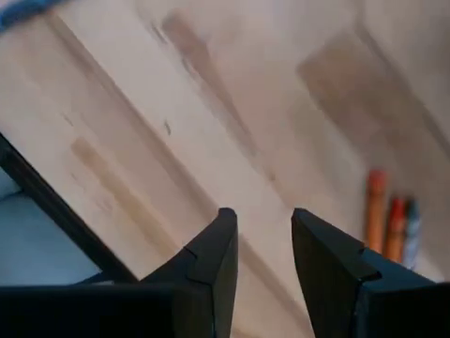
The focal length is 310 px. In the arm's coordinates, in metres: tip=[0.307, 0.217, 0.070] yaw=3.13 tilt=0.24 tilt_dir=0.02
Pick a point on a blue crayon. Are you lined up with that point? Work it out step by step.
Blue crayon: pixel (21, 15)
Where the gripper would land: (290, 154)
Offset right in the picture ≈ -0.157 m
Offset up in the picture ≈ 0.076 m
Picture right, in the arm's axes = (cos(yaw), sin(yaw)) = (cos(3.13), sin(3.13)) = (-1.000, 0.012)
Picture up, in the arm's axes = (-sin(yaw), cos(yaw)) = (-0.012, -1.000)
Move = offset right × picture right + offset up × picture up = -0.157 × (-1.000, 0.012) + 0.076 × (-0.012, -1.000) = (0.156, -0.078) m
New position = tip + move = (0.307, 0.217) + (0.156, -0.078) = (0.463, 0.139) m
Length of the move = √(0.156² + (-0.078)²) = 0.174 m
Lined up (within 0.02 m)? 0.174 ≥ 0.02, so no
